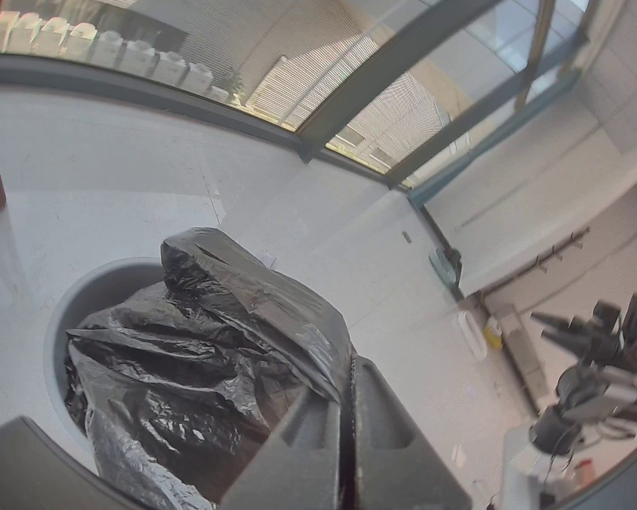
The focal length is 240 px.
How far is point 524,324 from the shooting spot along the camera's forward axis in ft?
8.437

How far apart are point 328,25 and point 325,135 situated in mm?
531

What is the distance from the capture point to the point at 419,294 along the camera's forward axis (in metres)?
1.411

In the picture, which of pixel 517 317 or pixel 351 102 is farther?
pixel 517 317

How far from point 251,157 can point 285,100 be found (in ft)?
1.201

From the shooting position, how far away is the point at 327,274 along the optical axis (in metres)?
0.872

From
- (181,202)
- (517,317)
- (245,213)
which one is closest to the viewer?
(181,202)

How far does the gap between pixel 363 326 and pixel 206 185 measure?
71.8 centimetres

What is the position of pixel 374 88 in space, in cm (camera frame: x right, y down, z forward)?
(26.1, -80.1, 95.5)

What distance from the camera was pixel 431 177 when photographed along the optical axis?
2.607 m

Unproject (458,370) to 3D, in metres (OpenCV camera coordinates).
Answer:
(0.854, 0.740, 1.247)

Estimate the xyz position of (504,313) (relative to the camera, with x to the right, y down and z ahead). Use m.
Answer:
(2.656, 0.892, 2.764)

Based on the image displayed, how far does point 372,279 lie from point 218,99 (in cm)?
104.2

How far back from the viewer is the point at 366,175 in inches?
75.80

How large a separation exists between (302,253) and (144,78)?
830mm

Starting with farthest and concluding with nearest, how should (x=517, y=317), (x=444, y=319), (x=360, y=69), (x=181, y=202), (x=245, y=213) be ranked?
(x=517, y=317) > (x=444, y=319) > (x=360, y=69) > (x=245, y=213) > (x=181, y=202)

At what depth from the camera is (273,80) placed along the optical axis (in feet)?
2.812

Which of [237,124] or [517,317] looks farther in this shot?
[517,317]

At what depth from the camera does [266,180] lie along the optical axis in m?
0.899

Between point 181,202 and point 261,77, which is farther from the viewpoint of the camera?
point 261,77

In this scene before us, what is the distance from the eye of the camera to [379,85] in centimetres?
94.3

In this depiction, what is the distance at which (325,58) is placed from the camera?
85.5cm

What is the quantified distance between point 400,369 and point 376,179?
1.710 meters
